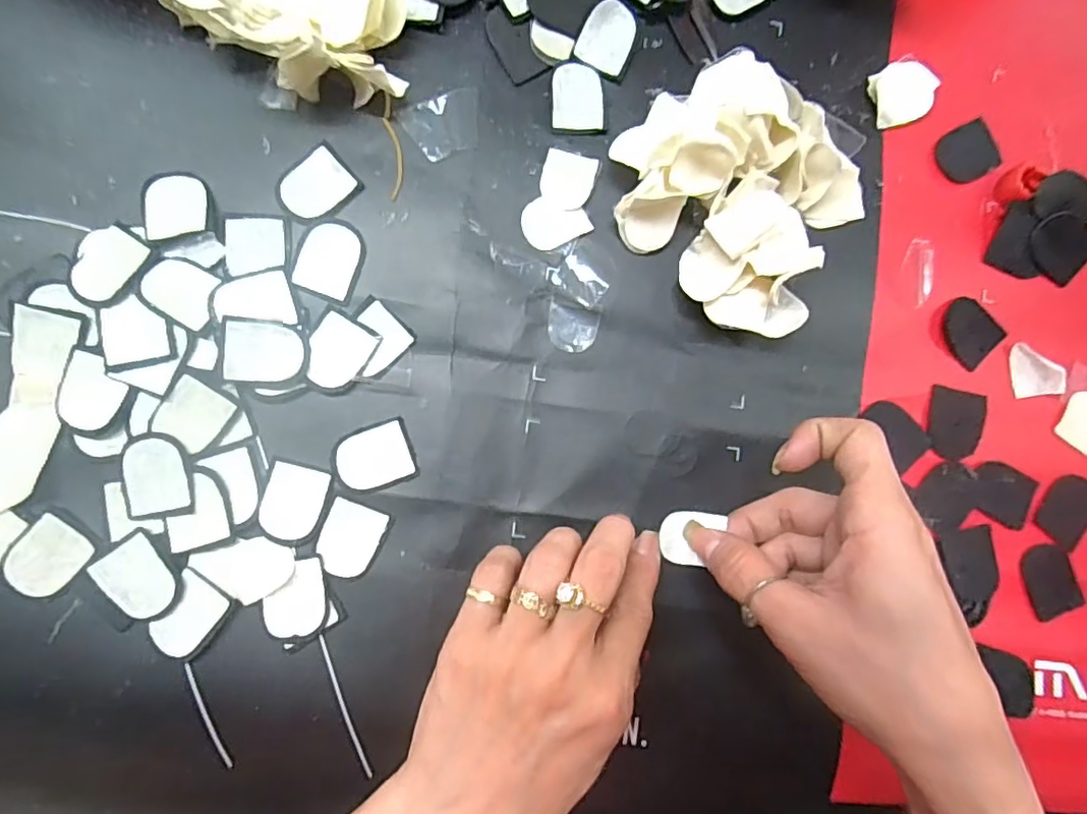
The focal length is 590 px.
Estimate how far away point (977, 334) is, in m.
0.29
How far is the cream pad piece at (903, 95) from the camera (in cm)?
29.2
